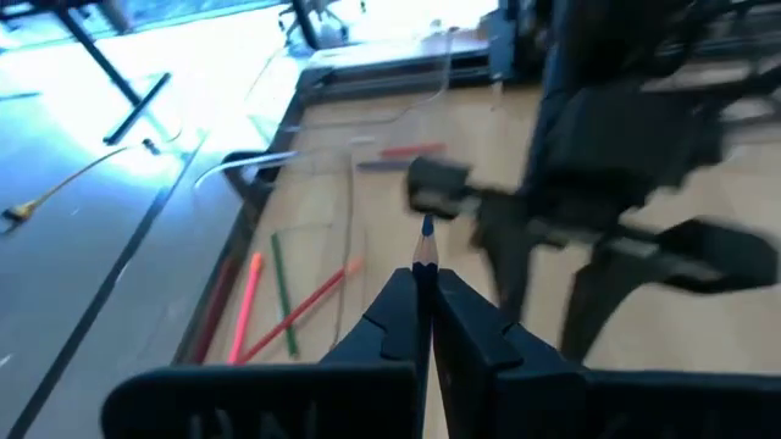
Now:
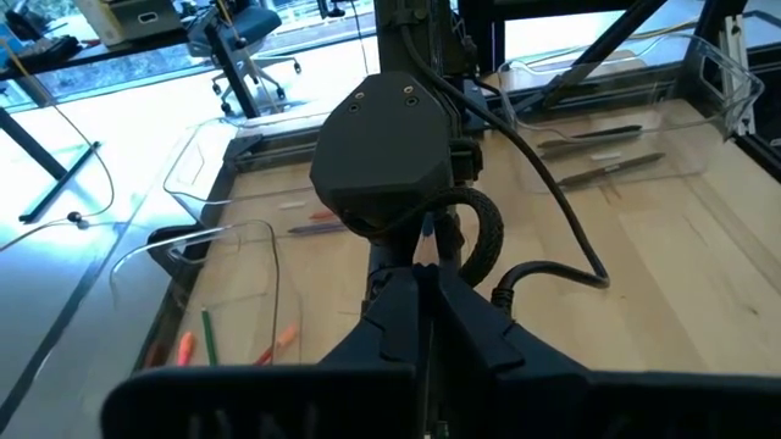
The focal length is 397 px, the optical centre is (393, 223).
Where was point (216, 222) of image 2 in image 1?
[287, 149]
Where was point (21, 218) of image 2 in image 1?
[104, 140]
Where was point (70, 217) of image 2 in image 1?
[144, 143]
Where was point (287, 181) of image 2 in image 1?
[356, 116]
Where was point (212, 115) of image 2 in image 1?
[279, 48]
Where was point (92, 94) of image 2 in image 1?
[166, 24]
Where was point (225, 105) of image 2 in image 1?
[289, 41]
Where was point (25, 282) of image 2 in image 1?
[107, 198]
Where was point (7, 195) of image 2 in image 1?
[93, 118]
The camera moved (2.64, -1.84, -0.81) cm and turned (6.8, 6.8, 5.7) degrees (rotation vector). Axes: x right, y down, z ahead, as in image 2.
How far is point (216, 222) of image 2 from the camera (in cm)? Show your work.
Same point in image 1: (287, 149)
Lens distortion: small
Without the rotation = (287, 149) rotated by (-6.8, -6.8, -5.7) degrees = (232, 208)
Shift in x = 232 - 216 = 16 px
Pixels from centre = 232 - 393 = -161 px
Depth = (focal length * move right - pixels from centre * move ahead) / shift = (397 * 2.64 - (-161) * (-0.81)) / 16 = (1048.08 - 130.41) / 16 = 917.67 / 16 = 57.4 cm
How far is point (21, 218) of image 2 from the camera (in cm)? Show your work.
Same point in image 1: (104, 140)
Lens distortion: small
Without the rotation = (104, 140) rotated by (-6.8, -6.8, -5.7) degrees = (24, 216)
Shift in x = 24 - 21 = 3 px, too small to triangulate
Depth by eye ≈ 232.7 cm
